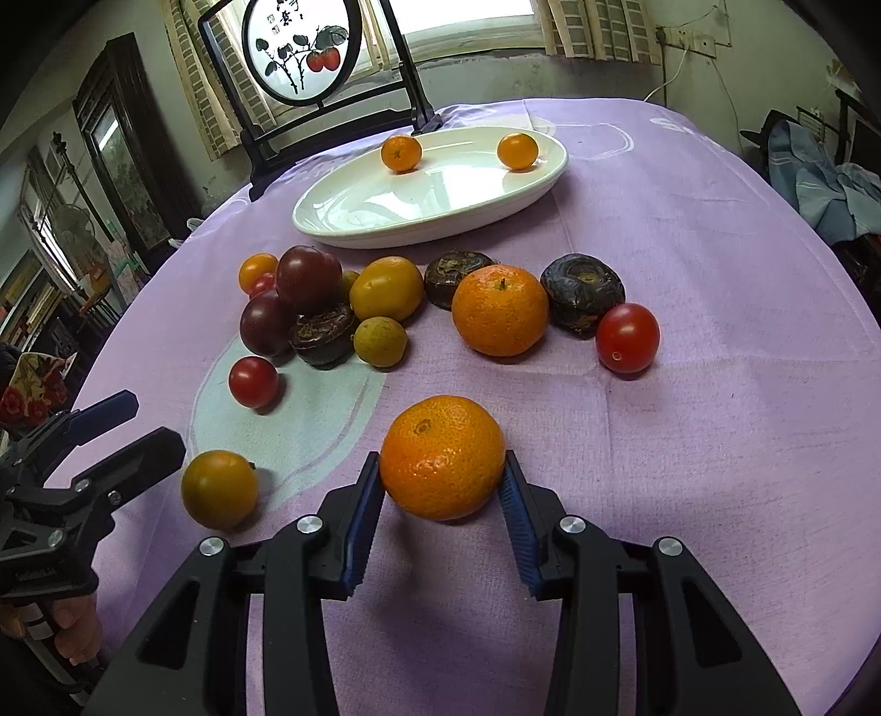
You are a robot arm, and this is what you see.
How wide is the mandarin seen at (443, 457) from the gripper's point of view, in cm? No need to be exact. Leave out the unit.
4
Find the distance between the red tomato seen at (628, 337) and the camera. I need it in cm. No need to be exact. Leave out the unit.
12
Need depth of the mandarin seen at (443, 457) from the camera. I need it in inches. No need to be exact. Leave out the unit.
4
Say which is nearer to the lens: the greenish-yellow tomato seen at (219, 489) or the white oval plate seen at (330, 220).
greenish-yellow tomato
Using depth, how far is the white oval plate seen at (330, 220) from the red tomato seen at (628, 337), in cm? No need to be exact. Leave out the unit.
28
